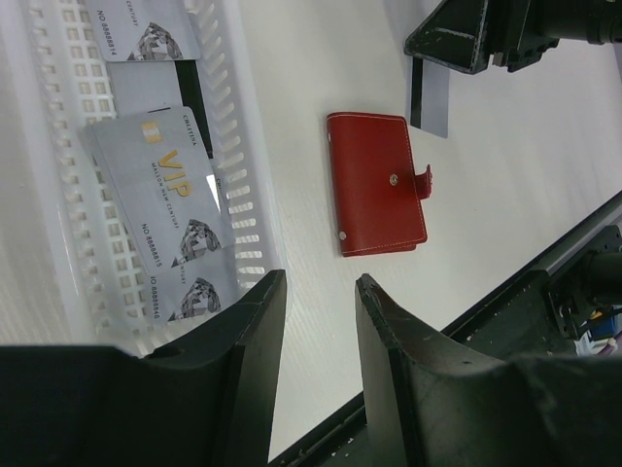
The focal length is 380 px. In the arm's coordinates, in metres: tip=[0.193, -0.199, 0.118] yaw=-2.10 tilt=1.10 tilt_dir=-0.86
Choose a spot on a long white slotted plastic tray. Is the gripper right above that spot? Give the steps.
Long white slotted plastic tray: pixel (63, 89)
Going straight down, the gripper lands at: (232, 283)
Error right in the image ≈ -0.096 m
Error up in the image ≈ 0.099 m
Image right, in the arm's axes = (cos(yaw), sin(yaw)) = (cos(-2.10), sin(-2.10)) = (-0.505, -0.863)
Image up, in the arm's axes = (-sin(yaw), cos(yaw)) = (0.863, -0.505)
Move = error right × image right + error up × image up = -0.096 × (-0.505, -0.863) + 0.099 × (0.863, -0.505) = (0.134, 0.033) m
Target = tip + move = (0.193, -0.199) + (0.134, 0.033) = (0.327, -0.166) m
Length of the move = √(0.134² + 0.033²) = 0.138 m
Lined up (within 0.02 m)? 0.138 ≥ 0.02, so no
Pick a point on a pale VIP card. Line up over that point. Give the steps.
Pale VIP card: pixel (134, 29)
Going straight down, the gripper lands at: (232, 283)
Error right in the image ≈ -0.066 m
Error up in the image ≈ 0.140 m
Image right, in the arm's axes = (cos(yaw), sin(yaw)) = (cos(-2.10), sin(-2.10)) = (-0.505, -0.863)
Image up, in the arm's axes = (-sin(yaw), cos(yaw)) = (0.863, -0.505)
Move = error right × image right + error up × image up = -0.066 × (-0.505, -0.863) + 0.140 × (0.863, -0.505) = (0.154, -0.014) m
Target = tip + move = (0.193, -0.199) + (0.154, -0.014) = (0.347, -0.213) m
Length of the move = √(0.154² + (-0.014)²) = 0.155 m
Lined up before the move (within 0.02 m)? 0.155 ≥ 0.02, so no
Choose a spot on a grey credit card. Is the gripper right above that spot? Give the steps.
Grey credit card: pixel (150, 155)
Going straight down, the gripper lands at: (232, 283)
Error right in the image ≈ -0.054 m
Error up in the image ≈ 0.070 m
Image right, in the arm's axes = (cos(yaw), sin(yaw)) = (cos(-2.10), sin(-2.10)) = (-0.505, -0.863)
Image up, in the arm's axes = (-sin(yaw), cos(yaw)) = (0.863, -0.505)
Move = error right × image right + error up × image up = -0.054 × (-0.505, -0.863) + 0.070 × (0.863, -0.505) = (0.088, 0.011) m
Target = tip + move = (0.193, -0.199) + (0.088, 0.011) = (0.281, -0.188) m
Length of the move = √(0.088² + 0.011²) = 0.089 m
Lined up (within 0.02 m)? 0.089 ≥ 0.02, so no
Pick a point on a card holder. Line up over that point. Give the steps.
Card holder: pixel (379, 190)
Going straight down, the gripper lands at: (232, 283)
Error right in the image ≈ 0.107 m
Error up in the image ≈ 0.070 m
Image right, in the arm's axes = (cos(yaw), sin(yaw)) = (cos(-2.10), sin(-2.10)) = (-0.505, -0.863)
Image up, in the arm's axes = (-sin(yaw), cos(yaw)) = (0.863, -0.505)
Move = error right × image right + error up × image up = 0.107 × (-0.505, -0.863) + 0.070 × (0.863, -0.505) = (0.006, -0.128) m
Target = tip + move = (0.193, -0.199) + (0.006, -0.128) = (0.199, -0.327) m
Length of the move = √(0.006² + (-0.128)²) = 0.128 m
Lined up before the move (within 0.02 m)? 0.128 ≥ 0.02, so no
